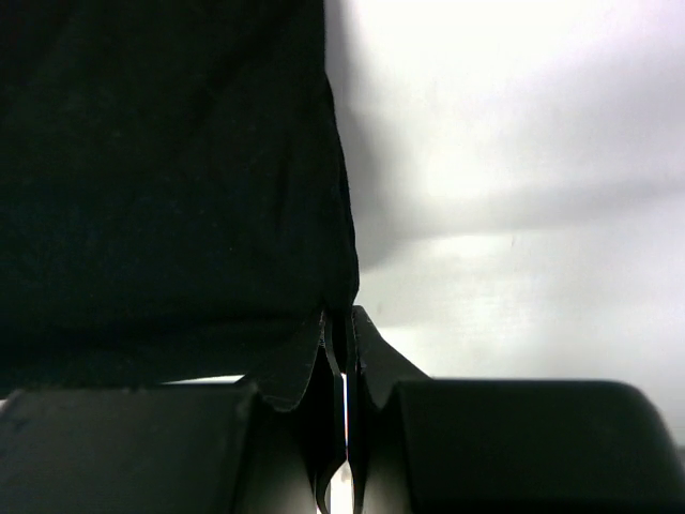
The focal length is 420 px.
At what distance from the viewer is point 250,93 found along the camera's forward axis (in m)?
0.132

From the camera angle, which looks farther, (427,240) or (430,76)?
(427,240)

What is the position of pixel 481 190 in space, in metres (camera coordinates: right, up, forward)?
(0.052, 0.024, 0.154)

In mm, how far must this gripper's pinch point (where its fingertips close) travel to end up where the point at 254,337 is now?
36

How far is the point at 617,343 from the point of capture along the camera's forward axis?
0.177m

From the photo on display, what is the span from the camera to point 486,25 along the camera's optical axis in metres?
0.128

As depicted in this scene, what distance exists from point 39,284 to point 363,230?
13.5cm

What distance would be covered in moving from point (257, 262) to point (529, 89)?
0.107 m

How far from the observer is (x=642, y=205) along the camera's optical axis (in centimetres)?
14.7

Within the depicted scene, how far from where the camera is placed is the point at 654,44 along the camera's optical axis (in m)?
0.124

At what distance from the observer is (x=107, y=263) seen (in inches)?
6.37

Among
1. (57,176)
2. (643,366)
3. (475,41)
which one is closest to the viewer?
(475,41)

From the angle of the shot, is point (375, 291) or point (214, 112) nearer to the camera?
point (214, 112)

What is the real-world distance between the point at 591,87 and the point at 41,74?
18.0 centimetres

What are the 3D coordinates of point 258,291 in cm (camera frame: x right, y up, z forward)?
(-2.9, -1.3, 15.4)

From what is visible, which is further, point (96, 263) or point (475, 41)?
point (96, 263)

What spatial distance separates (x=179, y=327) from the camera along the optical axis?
0.545ft

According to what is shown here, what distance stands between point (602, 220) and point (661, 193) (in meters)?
0.020

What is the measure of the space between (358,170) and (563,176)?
0.072 m

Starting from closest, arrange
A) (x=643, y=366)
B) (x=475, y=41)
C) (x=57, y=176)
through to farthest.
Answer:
1. (x=475, y=41)
2. (x=57, y=176)
3. (x=643, y=366)

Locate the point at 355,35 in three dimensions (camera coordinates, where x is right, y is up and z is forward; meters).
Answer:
(0.006, 0.071, 0.135)

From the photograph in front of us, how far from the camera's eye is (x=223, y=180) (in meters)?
0.142

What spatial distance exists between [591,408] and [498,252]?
141 millimetres

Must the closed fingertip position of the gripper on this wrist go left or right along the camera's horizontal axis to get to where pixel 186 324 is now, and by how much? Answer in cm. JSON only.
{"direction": "left", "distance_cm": 6.0}

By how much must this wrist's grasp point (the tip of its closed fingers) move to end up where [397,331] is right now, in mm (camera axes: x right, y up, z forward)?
(27, -14, 42)

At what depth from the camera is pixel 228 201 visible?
0.144m

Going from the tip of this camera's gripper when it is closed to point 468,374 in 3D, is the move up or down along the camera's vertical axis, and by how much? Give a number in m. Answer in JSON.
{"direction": "down", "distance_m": 0.035}
